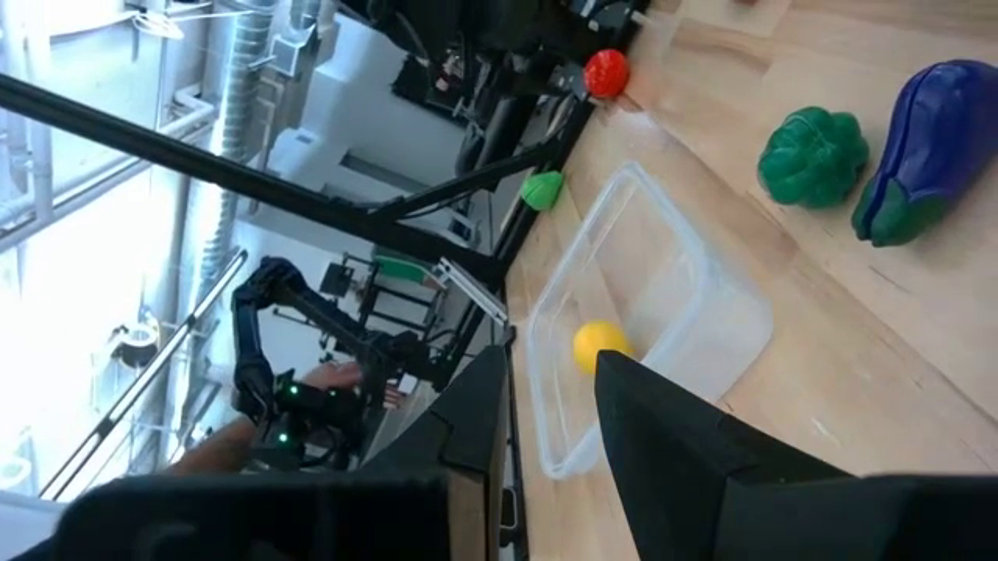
Which sideways error, right or left from the camera's view, does the purple toy eggplant have when the gripper is the reference?
A: left
B: right
Answer:
B: right
After a quarter turn clockwise, is the yellow toy lemon above or below the purple toy eggplant?
A: below
B: above
Answer:
B: above
Does reaching the yellow toy lemon with the camera take a longer move than reaching the purple toy eggplant?
A: yes
B: no
Answer:
A: yes
Sorting the purple toy eggplant and the yellow toy lemon by pixel row counted from the top, largest first, which ends up first in the list: the purple toy eggplant or the yellow toy lemon?
A: the yellow toy lemon
B: the purple toy eggplant
Answer:
A: the yellow toy lemon
Coming at the yellow toy lemon from the side opposite the gripper: is that from the left or right in the image?
A: left
B: right
Answer:
B: right
